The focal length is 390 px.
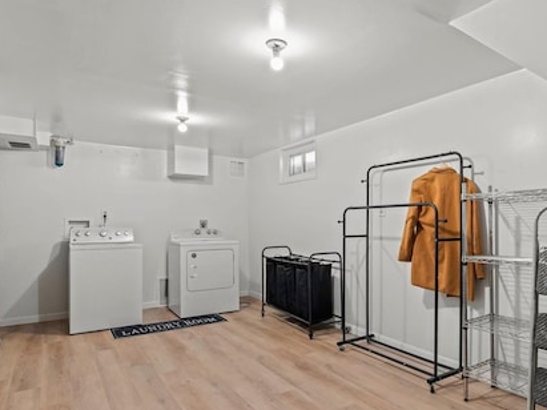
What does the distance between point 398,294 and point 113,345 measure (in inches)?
103

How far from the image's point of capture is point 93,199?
501 cm

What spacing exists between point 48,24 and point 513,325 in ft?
10.4

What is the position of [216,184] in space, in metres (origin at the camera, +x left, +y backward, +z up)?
(0.79, -5.78, 0.28)

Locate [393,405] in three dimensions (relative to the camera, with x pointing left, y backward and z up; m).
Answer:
(-0.74, -2.28, -1.23)

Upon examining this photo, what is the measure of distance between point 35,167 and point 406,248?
13.6 feet

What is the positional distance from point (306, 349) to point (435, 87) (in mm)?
2386

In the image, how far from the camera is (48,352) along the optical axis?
141 inches

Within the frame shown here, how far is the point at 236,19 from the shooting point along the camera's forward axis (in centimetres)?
203

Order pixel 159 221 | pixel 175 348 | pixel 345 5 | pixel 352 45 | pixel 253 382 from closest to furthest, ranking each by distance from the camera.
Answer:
1. pixel 345 5
2. pixel 352 45
3. pixel 253 382
4. pixel 175 348
5. pixel 159 221

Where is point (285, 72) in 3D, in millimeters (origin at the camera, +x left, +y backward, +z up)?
(-96, -2705, 891)

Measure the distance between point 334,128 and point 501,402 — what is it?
2861mm

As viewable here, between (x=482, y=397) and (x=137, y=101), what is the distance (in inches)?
133

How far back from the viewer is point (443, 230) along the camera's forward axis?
8.98 ft

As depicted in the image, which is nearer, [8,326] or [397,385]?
[397,385]

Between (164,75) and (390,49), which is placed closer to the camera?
(390,49)

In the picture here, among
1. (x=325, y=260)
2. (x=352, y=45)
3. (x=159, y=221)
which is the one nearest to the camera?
(x=352, y=45)

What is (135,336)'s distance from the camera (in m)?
3.96

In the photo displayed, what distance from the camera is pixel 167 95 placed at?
10.6 feet

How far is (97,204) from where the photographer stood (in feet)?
16.5

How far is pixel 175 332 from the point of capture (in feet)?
13.3

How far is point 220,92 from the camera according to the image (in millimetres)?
3153

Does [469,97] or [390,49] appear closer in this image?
[390,49]
